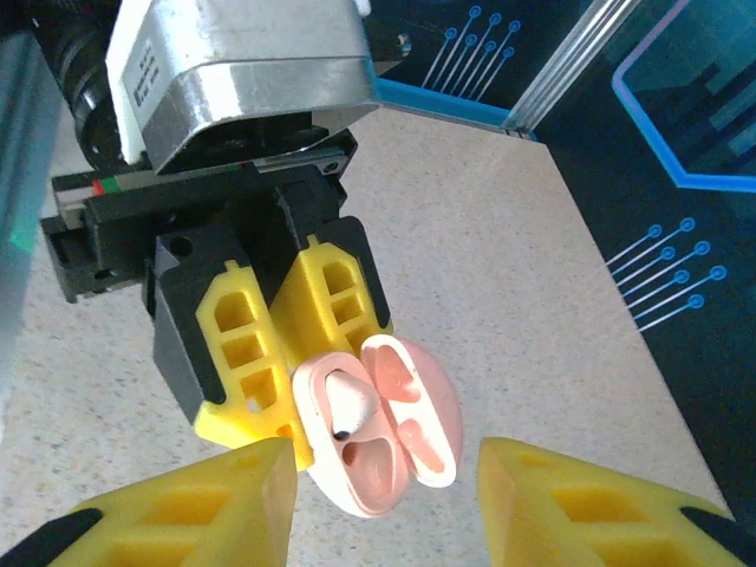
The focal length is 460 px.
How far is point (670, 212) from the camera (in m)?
0.62
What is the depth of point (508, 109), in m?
0.85
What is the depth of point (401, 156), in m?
0.63
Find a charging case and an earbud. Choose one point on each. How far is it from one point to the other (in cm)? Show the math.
Charging case: at (414, 434), depth ≈ 13.6 cm
Earbud: at (352, 398), depth ≈ 12.4 cm
Difference in the image plane ≈ 2.2 cm
Depth difference = 13.6 − 12.4 = 1.2 cm
Distance = √(difference in the image plane² + depth difference²) = √(2.2² + 1.2²) = 2.5 cm
